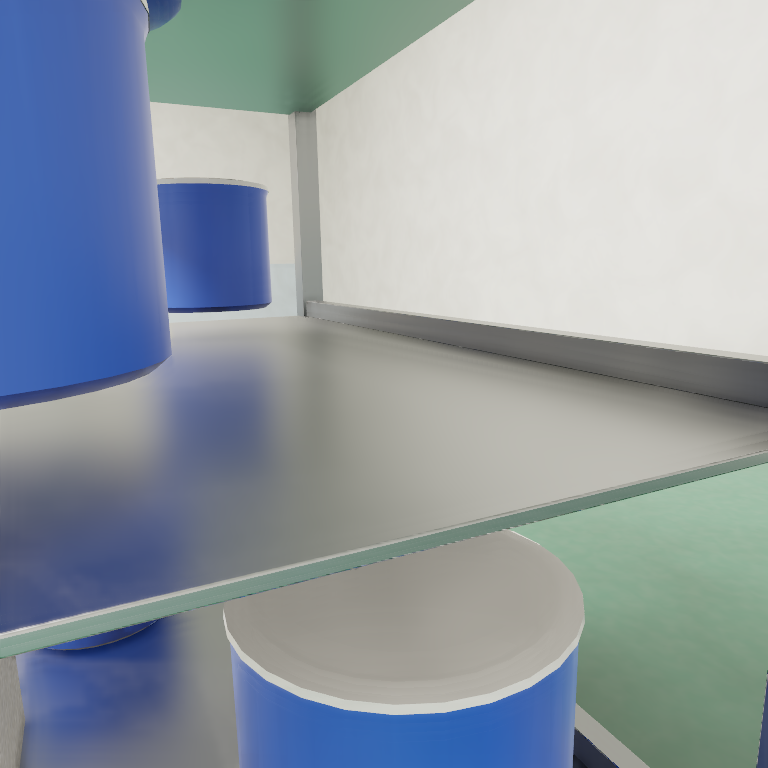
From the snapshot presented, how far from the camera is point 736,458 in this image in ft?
1.295

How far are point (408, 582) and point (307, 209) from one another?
1123mm

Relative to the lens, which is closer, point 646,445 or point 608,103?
point 646,445

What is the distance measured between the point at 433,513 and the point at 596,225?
3845mm

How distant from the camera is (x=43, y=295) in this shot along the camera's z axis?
34.8 centimetres

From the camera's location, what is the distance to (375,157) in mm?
6378

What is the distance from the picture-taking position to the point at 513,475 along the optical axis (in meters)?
0.369

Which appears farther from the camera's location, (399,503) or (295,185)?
(295,185)

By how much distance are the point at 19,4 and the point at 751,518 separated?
2.317 m

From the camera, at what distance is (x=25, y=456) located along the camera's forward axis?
1.396 feet

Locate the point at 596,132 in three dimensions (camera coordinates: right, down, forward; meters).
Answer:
(1.301, -1.540, 3.699)

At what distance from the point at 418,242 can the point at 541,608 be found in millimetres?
5407

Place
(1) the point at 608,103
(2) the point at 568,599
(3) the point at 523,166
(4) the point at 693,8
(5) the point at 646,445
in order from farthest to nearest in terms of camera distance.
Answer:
(3) the point at 523,166, (1) the point at 608,103, (4) the point at 693,8, (2) the point at 568,599, (5) the point at 646,445

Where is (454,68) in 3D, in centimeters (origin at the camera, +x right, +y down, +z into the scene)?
(57.8, -258.5, 495.0)

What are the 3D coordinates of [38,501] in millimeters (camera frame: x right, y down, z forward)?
(-196, 66, 342)

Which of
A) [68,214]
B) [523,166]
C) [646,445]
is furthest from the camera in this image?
[523,166]

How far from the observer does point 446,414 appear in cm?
52.1

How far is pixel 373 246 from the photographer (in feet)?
21.782

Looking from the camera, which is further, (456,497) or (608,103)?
(608,103)

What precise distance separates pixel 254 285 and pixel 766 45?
115.10 inches

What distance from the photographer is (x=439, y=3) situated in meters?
0.880

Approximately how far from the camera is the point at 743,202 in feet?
9.625

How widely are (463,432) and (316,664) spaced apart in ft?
0.769
